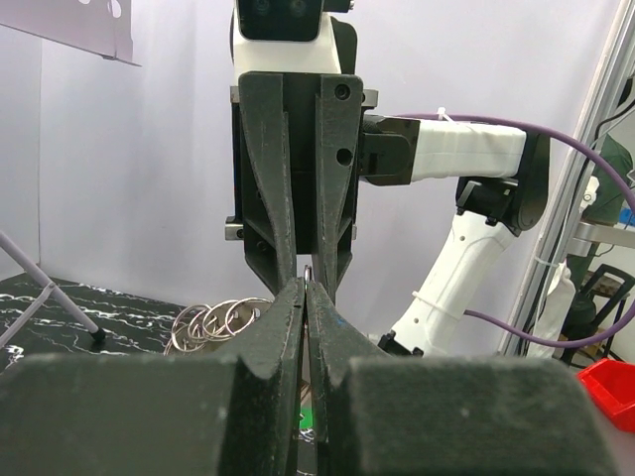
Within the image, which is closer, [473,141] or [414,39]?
[473,141]

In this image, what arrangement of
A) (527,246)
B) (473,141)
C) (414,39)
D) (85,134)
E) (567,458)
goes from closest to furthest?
1. (567,458)
2. (473,141)
3. (414,39)
4. (527,246)
5. (85,134)

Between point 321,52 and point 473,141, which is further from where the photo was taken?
point 473,141

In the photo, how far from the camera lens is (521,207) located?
0.450 meters

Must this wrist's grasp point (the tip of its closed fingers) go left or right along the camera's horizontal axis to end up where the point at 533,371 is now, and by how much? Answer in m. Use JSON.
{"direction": "right", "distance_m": 0.021}

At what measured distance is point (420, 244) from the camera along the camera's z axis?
2.487 ft

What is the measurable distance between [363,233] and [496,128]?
37.9cm

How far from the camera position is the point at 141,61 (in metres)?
0.722

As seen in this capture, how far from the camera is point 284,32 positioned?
7.83 inches

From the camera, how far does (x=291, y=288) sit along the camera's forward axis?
0.129m

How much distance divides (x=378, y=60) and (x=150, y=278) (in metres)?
0.634

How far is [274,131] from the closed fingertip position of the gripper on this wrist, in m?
0.082

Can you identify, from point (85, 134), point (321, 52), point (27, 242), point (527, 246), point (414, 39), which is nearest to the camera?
point (321, 52)

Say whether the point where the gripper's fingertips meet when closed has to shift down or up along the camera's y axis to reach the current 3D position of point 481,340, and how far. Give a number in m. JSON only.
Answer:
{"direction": "down", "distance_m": 0.188}

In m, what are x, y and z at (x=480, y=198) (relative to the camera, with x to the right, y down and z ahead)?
(0.211, -0.052, 0.478)

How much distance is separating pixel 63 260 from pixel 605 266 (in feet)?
6.308

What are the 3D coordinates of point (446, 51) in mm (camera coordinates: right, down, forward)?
(235, -326, 661)

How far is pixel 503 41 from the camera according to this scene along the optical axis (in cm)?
64.5

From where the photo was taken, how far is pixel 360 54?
681 millimetres

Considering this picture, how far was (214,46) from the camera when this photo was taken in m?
0.691

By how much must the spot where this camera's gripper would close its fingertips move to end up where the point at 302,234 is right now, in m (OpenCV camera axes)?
(-0.003, -0.022, 0.075)

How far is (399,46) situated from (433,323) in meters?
0.479

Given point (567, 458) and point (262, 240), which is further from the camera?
point (262, 240)

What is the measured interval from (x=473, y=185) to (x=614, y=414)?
1.716ft

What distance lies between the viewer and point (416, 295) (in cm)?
49.7

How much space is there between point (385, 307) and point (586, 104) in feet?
1.661

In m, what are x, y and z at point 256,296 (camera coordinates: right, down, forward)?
(-0.113, 0.115, 0.816)
